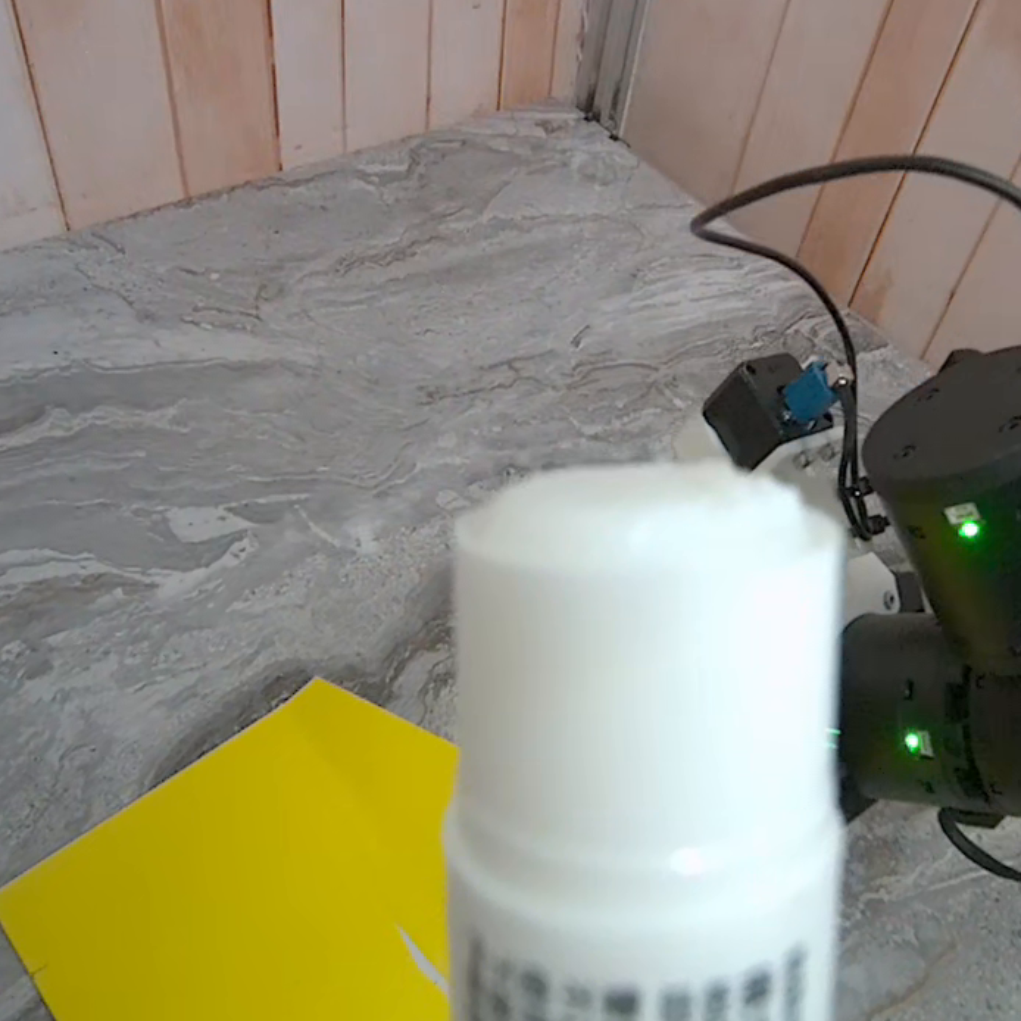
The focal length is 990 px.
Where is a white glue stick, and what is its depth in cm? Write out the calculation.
Location: (586, 1015)
Opposite edges: (449, 906), (836, 906)
Apparent size = 836 - 449 = 387 px
Physical size ≈ 2.3 cm
Distance = focal length × physical size / apparent size = 990 × 2.3 / 387 = 5.9 cm
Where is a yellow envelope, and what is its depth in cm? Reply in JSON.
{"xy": [233, 930], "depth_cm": 33.4}
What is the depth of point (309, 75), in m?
0.628
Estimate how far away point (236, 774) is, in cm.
37.0
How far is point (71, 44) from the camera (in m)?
0.519
